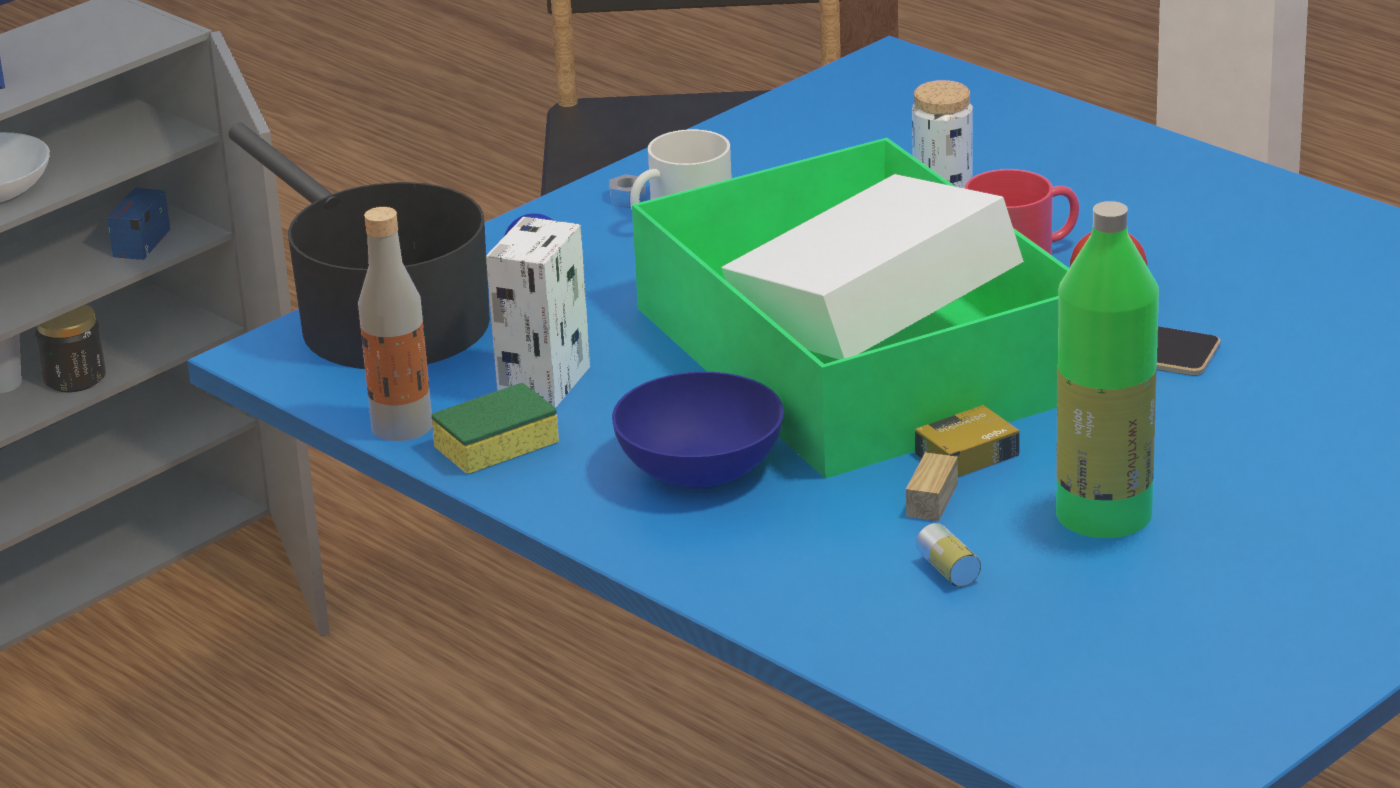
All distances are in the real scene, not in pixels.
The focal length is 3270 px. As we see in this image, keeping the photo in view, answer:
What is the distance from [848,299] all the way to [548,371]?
1.030 feet

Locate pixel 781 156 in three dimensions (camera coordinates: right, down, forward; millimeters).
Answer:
(92, -269, 3698)

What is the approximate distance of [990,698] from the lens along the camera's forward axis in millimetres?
2756

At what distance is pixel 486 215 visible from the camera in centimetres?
544.6

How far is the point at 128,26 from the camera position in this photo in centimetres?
430.4

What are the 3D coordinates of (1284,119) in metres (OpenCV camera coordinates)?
(0.816, -0.383, 4.567)

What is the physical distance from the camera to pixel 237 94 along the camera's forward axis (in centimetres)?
412.2

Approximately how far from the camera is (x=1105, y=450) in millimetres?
2922

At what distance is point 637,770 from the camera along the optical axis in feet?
13.35

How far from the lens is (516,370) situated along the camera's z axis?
10.539 feet

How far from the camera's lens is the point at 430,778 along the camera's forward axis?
407.2 cm

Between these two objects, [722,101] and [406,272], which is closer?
[406,272]

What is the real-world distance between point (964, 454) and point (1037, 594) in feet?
0.71

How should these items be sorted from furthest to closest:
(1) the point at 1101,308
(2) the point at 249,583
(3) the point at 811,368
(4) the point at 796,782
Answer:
(2) the point at 249,583 → (4) the point at 796,782 → (3) the point at 811,368 → (1) the point at 1101,308

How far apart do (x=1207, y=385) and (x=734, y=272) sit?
0.48 metres

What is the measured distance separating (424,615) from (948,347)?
148.6 centimetres

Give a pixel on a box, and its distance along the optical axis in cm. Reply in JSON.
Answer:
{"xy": [877, 263], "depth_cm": 310.9}

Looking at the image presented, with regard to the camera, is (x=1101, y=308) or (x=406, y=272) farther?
(x=406, y=272)
